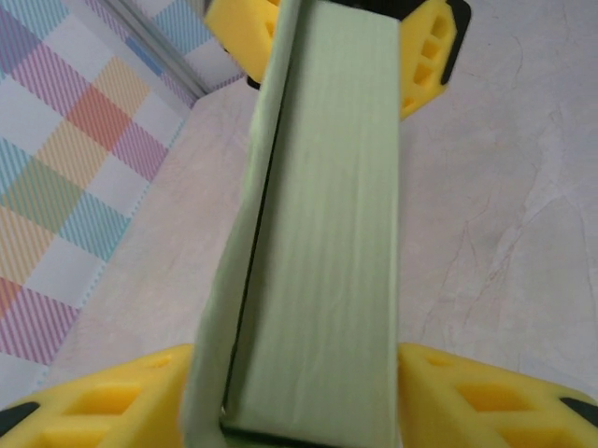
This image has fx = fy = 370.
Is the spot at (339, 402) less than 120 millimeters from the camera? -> Yes
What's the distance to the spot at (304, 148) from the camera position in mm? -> 92 millimeters
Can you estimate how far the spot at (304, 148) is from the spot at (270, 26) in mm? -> 70 millimeters
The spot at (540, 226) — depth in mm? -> 245 millimeters
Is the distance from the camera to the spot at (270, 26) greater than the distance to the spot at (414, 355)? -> Yes
